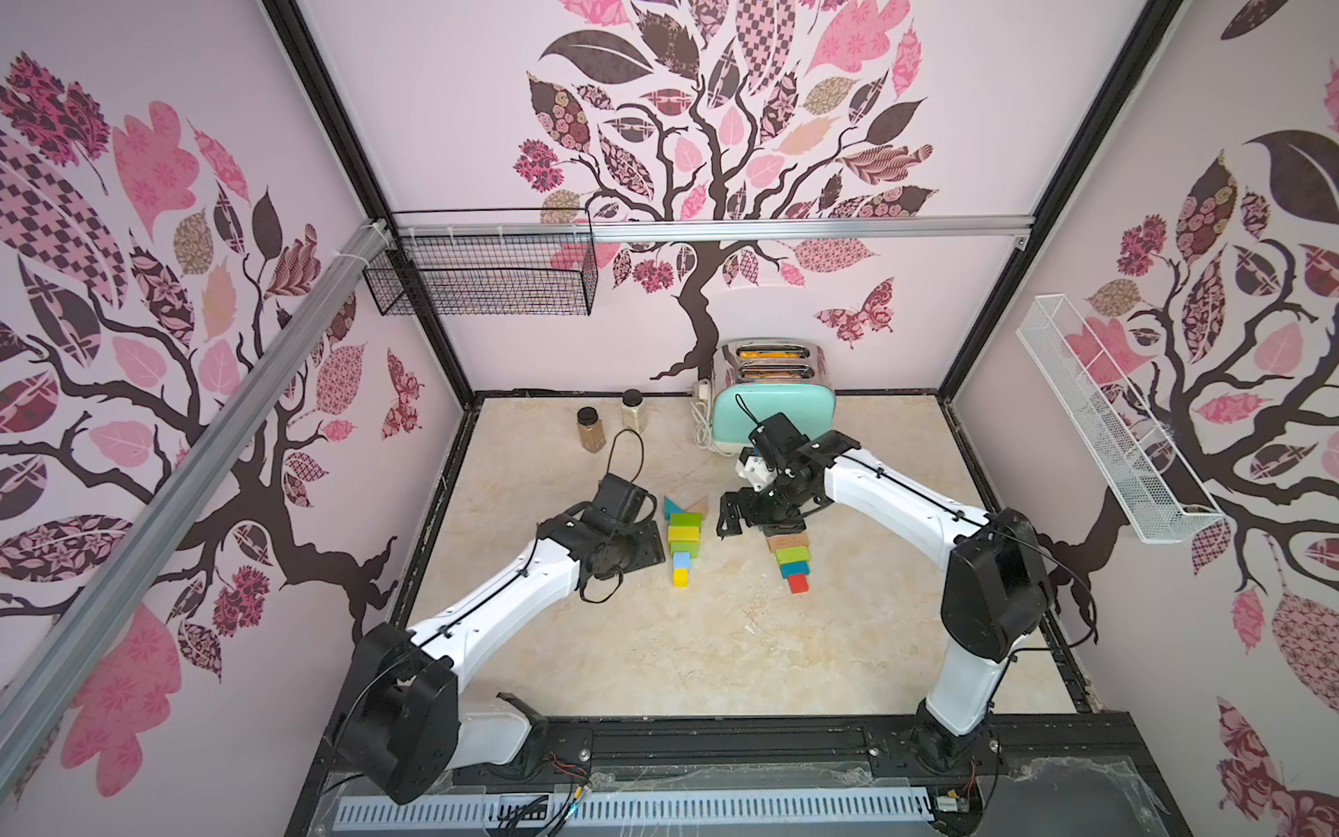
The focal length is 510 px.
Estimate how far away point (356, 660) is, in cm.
42.9
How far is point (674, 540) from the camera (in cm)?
97.0
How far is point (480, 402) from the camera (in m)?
1.251
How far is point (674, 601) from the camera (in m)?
0.914
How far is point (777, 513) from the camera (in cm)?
76.1
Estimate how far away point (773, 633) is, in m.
0.874
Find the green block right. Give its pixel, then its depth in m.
(783, 554), 0.960 m
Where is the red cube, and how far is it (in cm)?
(798, 584), 92.7 cm
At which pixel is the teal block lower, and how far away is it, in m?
(789, 569), 0.943 m
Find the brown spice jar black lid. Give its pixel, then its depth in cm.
(593, 441), 109.6 cm
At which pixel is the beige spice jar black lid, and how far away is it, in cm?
(634, 406), 109.6 cm
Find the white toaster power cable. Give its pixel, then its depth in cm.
(704, 430), 108.1 cm
